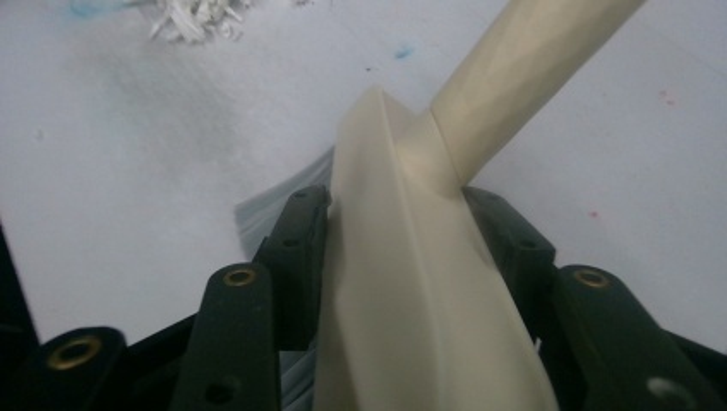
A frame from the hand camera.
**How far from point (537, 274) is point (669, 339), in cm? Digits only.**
2.3

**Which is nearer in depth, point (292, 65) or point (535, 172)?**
point (535, 172)

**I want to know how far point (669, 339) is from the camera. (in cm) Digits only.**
5.6

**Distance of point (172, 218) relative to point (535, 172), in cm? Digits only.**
17.9

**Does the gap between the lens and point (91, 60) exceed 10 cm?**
Yes.

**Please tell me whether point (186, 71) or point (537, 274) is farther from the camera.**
point (186, 71)

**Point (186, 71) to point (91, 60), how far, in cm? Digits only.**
6.4

